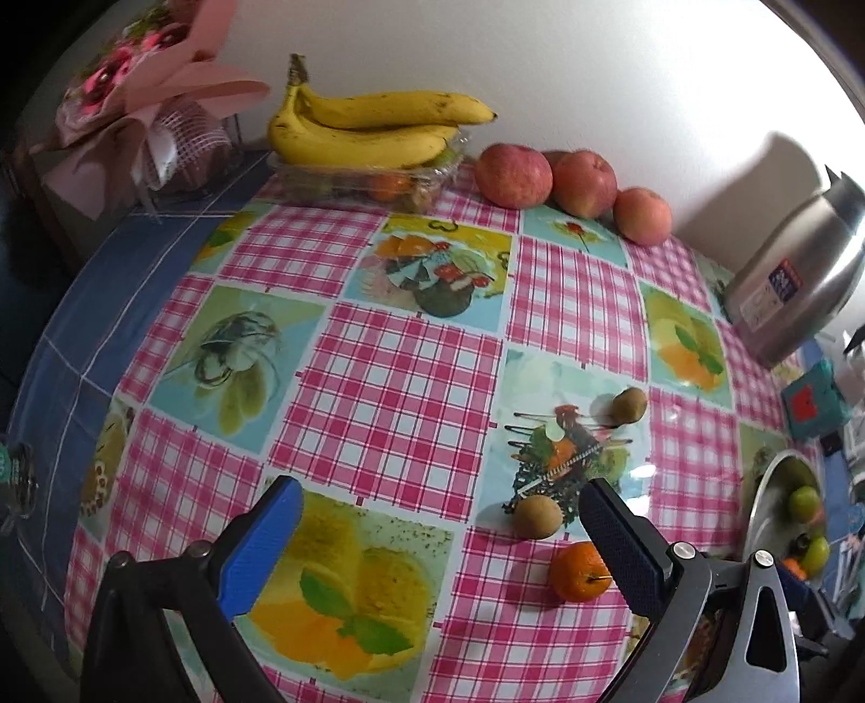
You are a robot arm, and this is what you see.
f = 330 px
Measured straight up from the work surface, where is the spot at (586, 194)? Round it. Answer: 3 centimetres
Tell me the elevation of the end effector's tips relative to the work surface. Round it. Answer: 6 centimetres
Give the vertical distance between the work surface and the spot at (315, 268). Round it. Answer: 0 centimetres
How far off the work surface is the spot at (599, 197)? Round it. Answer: 4 centimetres
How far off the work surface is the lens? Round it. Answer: 20 centimetres
